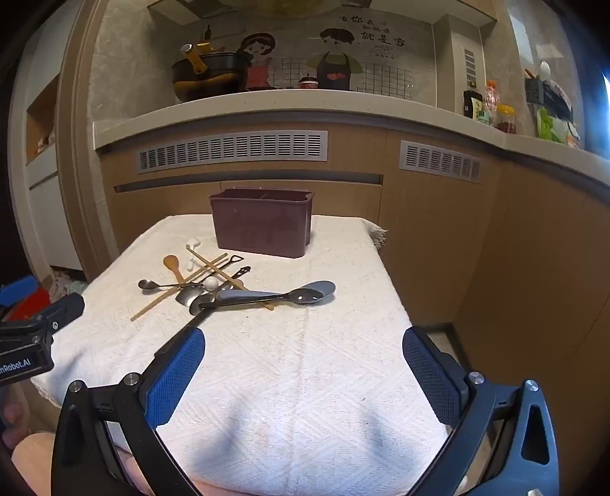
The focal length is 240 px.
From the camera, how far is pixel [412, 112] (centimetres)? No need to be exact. The depth is 46 centimetres.
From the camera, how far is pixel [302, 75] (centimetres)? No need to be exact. The depth is 87 centimetres.
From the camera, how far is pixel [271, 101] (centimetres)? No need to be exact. The depth is 47 centimetres.
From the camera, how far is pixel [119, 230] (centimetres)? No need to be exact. The depth is 69 centimetres.
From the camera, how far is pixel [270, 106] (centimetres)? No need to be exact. The depth is 48 centimetres.
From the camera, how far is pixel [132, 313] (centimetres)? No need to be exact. The depth is 27 centimetres.
